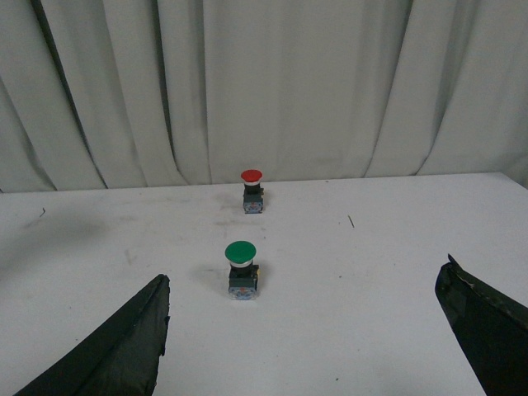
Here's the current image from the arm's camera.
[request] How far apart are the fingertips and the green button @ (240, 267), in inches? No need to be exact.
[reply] ~12 in.
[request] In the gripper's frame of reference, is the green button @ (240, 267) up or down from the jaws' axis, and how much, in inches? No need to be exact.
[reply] Down by 8 in.
